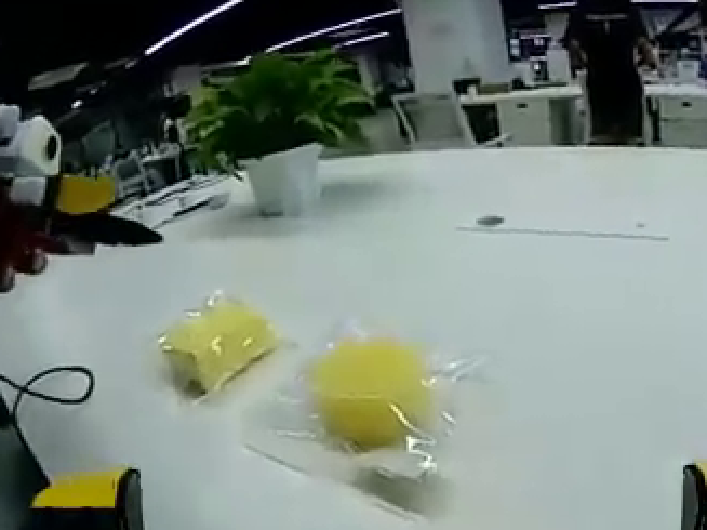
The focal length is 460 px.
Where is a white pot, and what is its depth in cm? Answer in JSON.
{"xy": [286, 182], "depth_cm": 83.8}
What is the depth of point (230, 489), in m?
0.258
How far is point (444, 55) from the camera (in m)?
4.927
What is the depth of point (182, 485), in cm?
26.3
